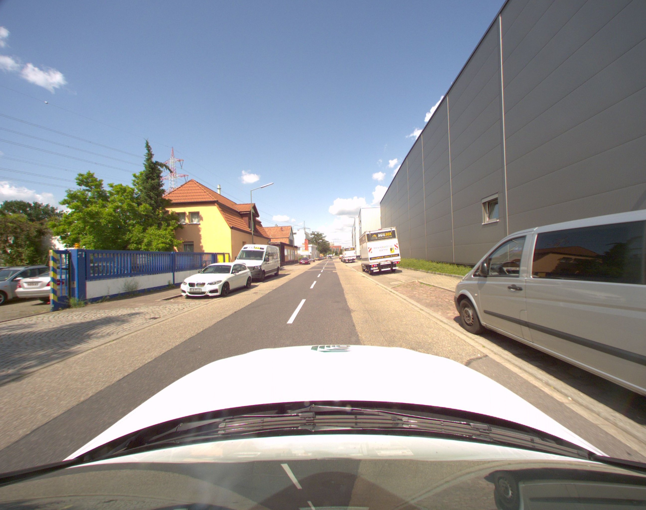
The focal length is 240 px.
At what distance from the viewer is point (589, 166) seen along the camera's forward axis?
6.36 m

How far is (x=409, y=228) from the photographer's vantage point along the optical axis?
24.5m

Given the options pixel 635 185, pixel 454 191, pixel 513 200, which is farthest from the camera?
pixel 454 191

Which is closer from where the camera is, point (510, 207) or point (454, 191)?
point (510, 207)

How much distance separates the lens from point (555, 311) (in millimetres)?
2704

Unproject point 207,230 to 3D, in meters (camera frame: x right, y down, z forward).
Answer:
(-9.75, -1.88, 19.65)

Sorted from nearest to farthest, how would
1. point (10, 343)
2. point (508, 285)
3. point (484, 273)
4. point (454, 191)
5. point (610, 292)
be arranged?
point (610, 292)
point (508, 285)
point (484, 273)
point (10, 343)
point (454, 191)

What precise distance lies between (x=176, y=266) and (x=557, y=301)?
15.3 m

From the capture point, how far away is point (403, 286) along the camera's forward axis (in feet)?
37.0

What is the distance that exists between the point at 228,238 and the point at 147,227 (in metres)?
5.54

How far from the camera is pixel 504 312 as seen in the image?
3.60 metres

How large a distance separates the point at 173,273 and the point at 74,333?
26.7 ft

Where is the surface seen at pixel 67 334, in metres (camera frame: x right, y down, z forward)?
(-5.73, 1.77, 5.33)

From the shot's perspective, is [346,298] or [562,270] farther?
[346,298]

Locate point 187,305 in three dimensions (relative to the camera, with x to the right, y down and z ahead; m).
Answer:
(-4.95, 1.81, 8.54)

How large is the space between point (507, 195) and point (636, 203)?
4503 mm

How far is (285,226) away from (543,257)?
68.9 meters

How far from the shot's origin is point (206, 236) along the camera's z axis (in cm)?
2023

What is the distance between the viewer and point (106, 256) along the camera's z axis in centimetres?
923

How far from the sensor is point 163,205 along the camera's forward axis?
17.9 metres

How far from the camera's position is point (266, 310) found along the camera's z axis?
691 centimetres

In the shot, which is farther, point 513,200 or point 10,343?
point 513,200

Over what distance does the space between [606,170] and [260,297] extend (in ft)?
35.4
